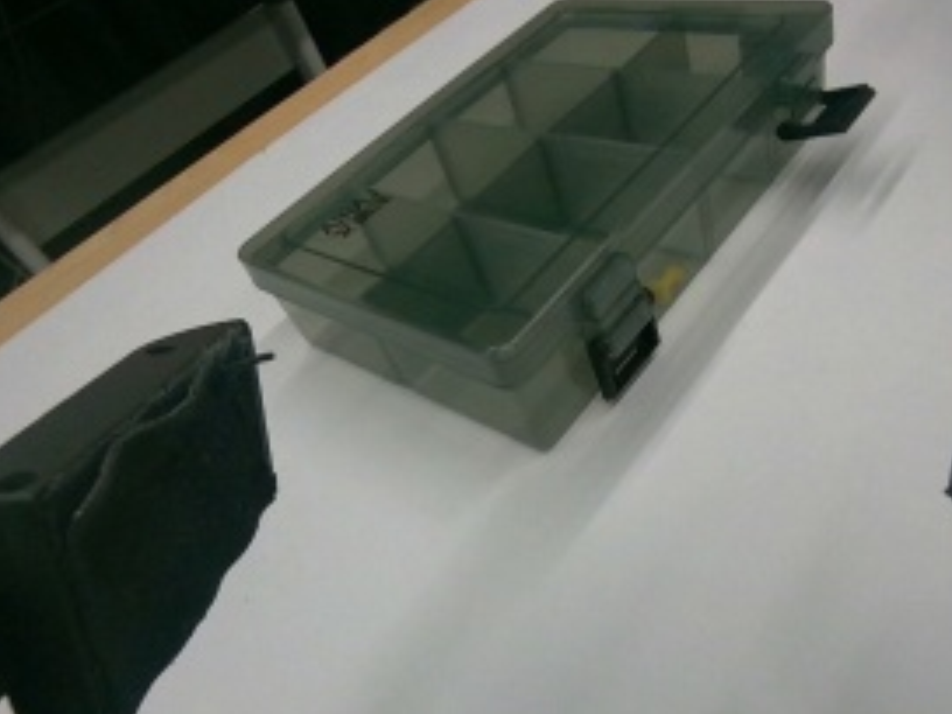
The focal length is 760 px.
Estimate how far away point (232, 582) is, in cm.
22.6
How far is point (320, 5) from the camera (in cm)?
201.8
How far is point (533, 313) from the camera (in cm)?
20.3
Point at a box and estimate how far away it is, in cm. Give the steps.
Position in the image: (481, 264)
Opposite edges: (369, 368), (829, 8)
Apparent span = sqrt((829 - 369)**2 + (368 - 8)**2) = 584 px
True span ~ 21.0 cm
Depth = focal length * true span / apparent span = 760 * 21.0 / 584 = 27.3 cm
